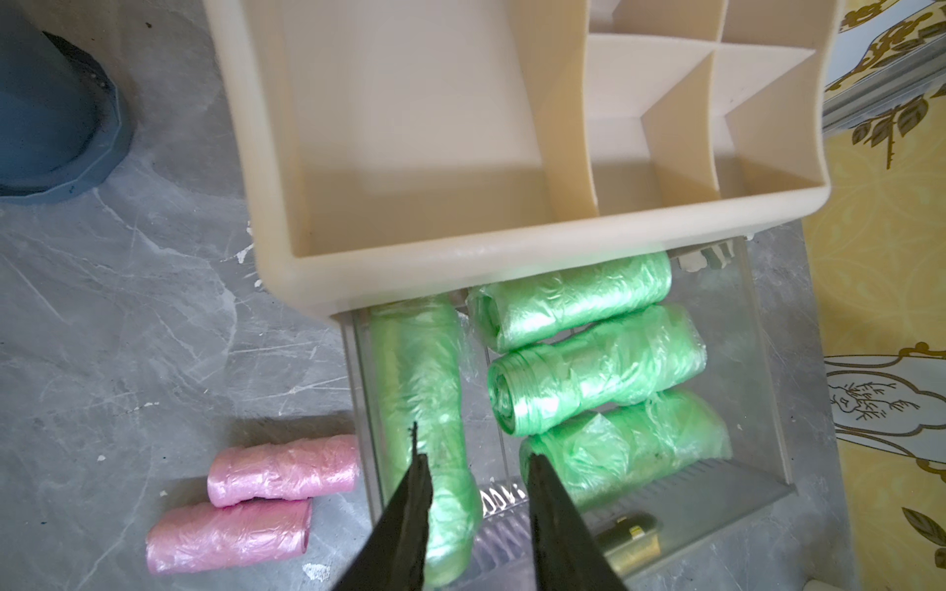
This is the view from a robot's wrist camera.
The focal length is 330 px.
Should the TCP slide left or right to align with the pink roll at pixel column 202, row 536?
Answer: left
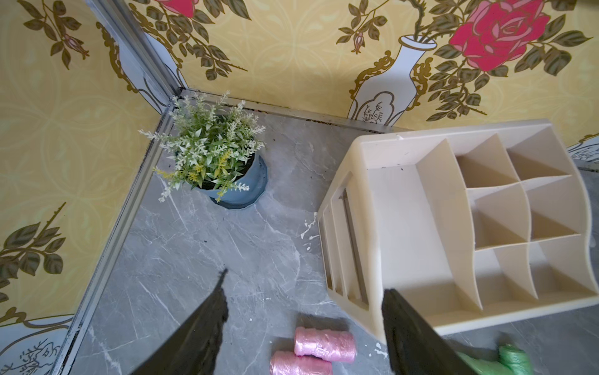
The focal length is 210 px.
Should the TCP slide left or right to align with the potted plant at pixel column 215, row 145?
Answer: left
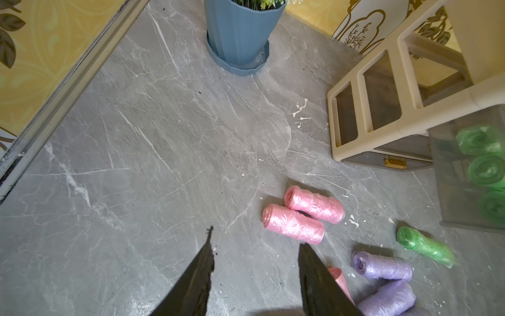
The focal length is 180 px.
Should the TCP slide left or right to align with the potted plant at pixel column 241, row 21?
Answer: left
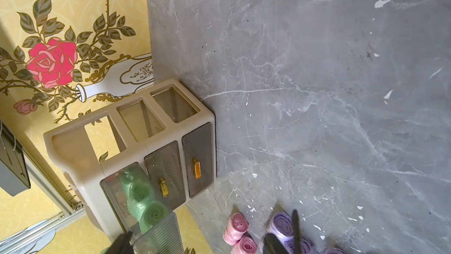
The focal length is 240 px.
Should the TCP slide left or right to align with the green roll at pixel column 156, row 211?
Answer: left
